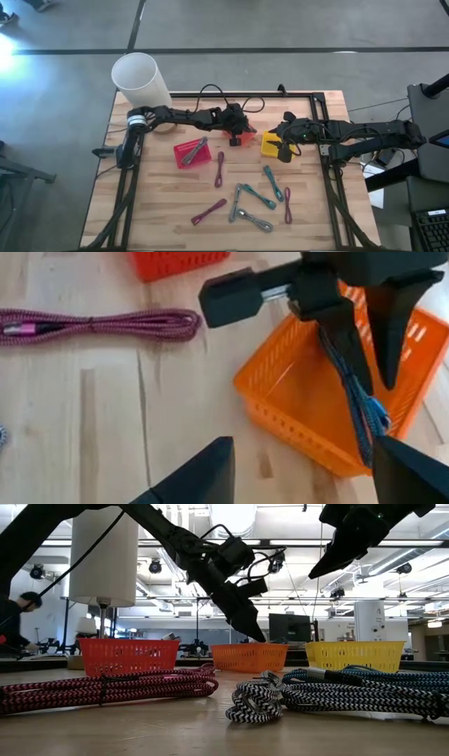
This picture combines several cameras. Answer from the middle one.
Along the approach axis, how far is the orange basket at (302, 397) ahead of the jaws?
Looks like 21.5 cm.

